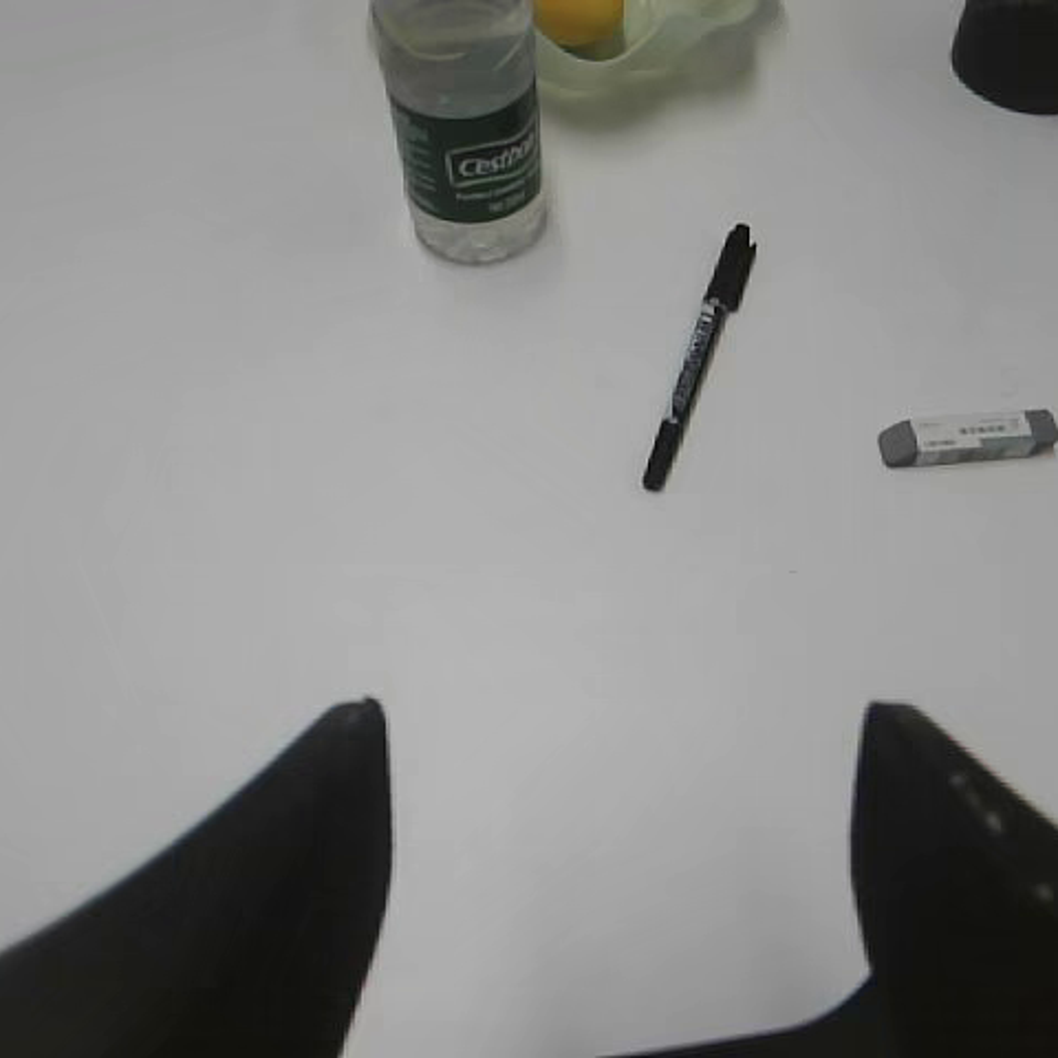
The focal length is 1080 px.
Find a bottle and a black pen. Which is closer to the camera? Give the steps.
Bottle: at (455, 56), depth ≈ 38.8 cm
Black pen: at (739, 252), depth ≈ 46.3 cm
Comparison: 38.8 < 46.3
Answer: bottle
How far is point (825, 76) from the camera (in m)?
0.544
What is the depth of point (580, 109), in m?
0.527
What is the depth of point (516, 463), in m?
0.411
